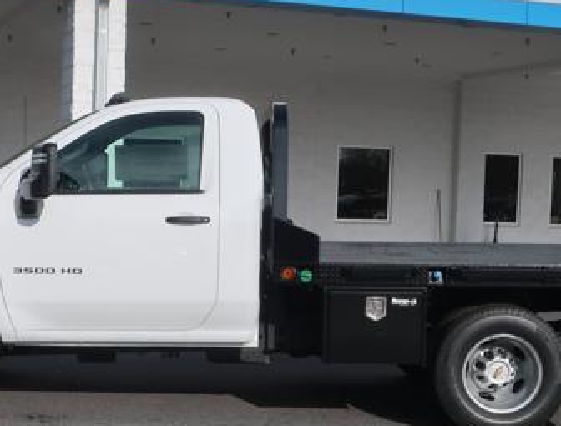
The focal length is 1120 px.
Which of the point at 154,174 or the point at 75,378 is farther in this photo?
the point at 75,378

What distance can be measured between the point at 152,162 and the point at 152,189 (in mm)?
218

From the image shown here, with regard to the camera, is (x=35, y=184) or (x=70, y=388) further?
(x=70, y=388)

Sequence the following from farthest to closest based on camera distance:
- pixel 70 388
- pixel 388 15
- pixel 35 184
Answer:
pixel 388 15 > pixel 70 388 > pixel 35 184

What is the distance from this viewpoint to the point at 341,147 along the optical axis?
2361 centimetres

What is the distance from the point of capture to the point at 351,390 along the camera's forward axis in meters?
9.32

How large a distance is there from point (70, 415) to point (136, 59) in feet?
47.4

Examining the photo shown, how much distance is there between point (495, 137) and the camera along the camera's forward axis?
25.0 m

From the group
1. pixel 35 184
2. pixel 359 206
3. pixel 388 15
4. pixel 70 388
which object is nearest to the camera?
pixel 35 184

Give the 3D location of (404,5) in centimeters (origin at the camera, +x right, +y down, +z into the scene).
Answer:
(165, -275, 1520)

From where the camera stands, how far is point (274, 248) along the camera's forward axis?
302 inches

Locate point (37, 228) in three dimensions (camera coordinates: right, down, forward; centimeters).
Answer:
(-164, 10, 750)

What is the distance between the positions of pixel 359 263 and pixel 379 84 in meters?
16.6

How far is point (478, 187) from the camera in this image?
24.6m

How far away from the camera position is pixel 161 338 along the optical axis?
7.67m

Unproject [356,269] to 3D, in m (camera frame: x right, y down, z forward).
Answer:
(0.51, 0.39, 7.61)

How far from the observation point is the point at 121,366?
986 cm

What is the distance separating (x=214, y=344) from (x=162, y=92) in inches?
590

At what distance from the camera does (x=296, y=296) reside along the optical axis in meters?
7.80

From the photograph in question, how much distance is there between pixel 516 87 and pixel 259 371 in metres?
16.4

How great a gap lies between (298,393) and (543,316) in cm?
203

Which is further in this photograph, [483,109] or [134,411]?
[483,109]

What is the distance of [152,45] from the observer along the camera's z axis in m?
20.6
